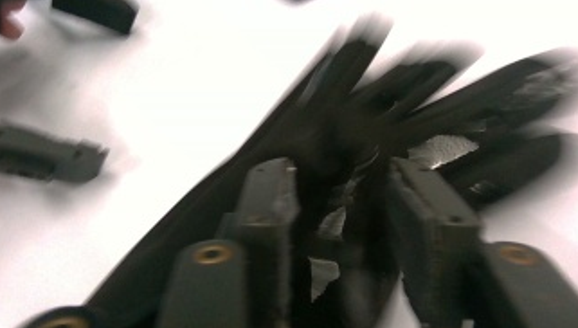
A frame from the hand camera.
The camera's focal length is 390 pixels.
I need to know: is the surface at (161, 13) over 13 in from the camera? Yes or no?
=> No
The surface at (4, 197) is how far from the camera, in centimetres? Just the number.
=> 18.6
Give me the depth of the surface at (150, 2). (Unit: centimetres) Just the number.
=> 24.0
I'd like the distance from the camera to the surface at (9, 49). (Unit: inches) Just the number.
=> 9.4
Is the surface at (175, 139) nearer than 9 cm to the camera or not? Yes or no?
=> No
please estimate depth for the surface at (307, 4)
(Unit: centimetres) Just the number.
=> 21.4
